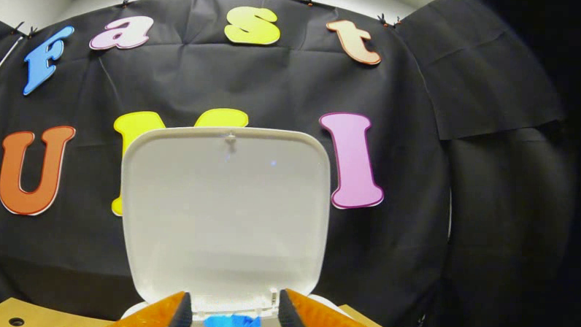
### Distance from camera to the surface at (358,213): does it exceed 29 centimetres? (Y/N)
Y

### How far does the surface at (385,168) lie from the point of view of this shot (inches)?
~25.0 inches

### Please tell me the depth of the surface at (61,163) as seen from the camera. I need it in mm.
~358 millimetres

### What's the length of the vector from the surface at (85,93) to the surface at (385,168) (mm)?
~869 millimetres

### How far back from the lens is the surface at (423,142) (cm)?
~69.9 centimetres

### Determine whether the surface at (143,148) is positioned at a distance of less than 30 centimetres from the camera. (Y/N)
Y

